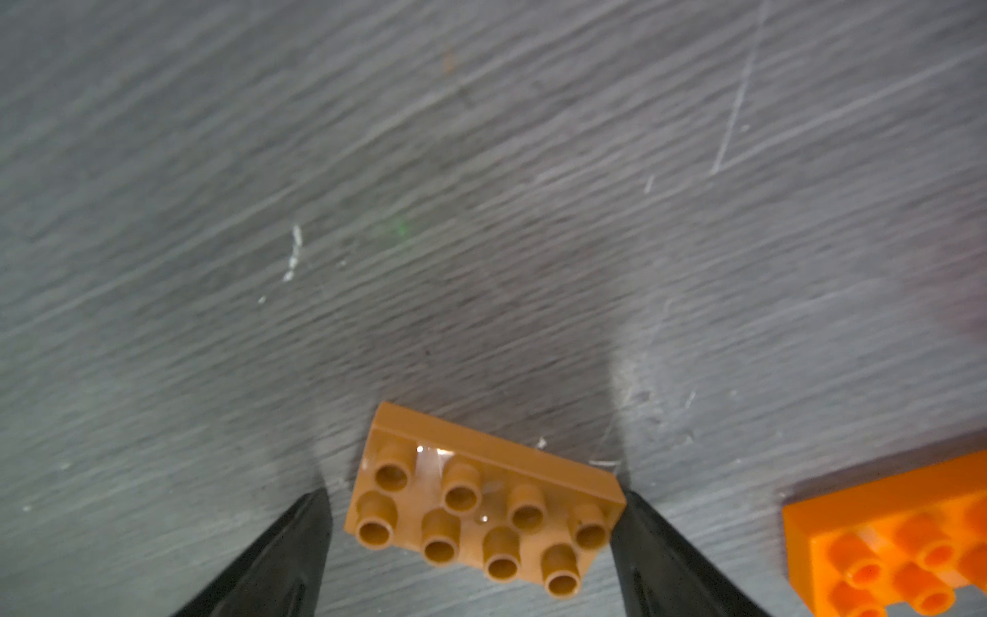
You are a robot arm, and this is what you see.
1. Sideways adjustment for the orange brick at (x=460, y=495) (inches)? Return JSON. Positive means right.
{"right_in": -0.2}
